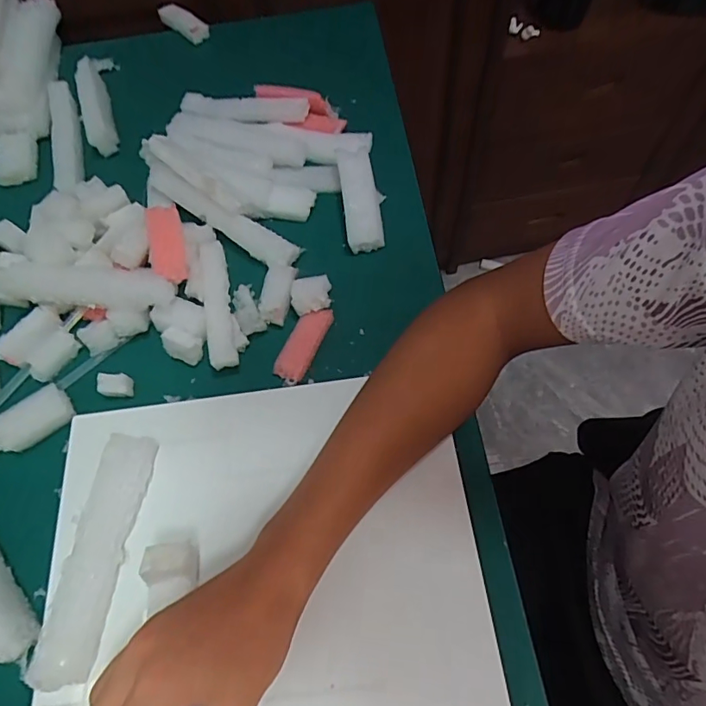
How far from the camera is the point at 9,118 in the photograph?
536 millimetres

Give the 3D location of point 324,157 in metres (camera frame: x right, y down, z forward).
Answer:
(-0.028, -0.196, 0.507)

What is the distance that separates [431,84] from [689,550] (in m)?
0.870

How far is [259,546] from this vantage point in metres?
0.297

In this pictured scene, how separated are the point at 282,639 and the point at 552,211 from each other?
1.073 metres

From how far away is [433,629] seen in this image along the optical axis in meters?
0.336

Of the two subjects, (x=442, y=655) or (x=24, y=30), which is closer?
(x=442, y=655)

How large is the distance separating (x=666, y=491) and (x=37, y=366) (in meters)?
0.477

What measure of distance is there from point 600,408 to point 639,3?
73.7cm

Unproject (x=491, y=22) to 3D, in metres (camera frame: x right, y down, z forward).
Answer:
(0.204, -0.487, 0.747)

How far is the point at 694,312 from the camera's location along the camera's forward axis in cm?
26.5

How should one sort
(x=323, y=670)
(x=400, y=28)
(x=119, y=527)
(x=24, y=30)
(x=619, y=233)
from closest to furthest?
(x=619, y=233), (x=323, y=670), (x=119, y=527), (x=24, y=30), (x=400, y=28)

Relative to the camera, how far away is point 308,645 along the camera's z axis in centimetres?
32.8

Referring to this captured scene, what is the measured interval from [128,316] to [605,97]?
33.54 inches

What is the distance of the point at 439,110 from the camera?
1039mm

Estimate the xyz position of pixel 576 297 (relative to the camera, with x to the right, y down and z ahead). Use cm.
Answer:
(13.2, -3.3, 30.0)

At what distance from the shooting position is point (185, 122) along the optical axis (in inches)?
20.26

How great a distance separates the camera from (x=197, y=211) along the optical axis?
18.79 inches

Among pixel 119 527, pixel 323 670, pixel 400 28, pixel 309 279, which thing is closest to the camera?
pixel 323 670

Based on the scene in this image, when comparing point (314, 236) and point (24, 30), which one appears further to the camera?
point (24, 30)

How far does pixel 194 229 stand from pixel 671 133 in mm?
913

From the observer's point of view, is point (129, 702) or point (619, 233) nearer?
point (129, 702)

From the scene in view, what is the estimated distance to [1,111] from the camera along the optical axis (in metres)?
0.534
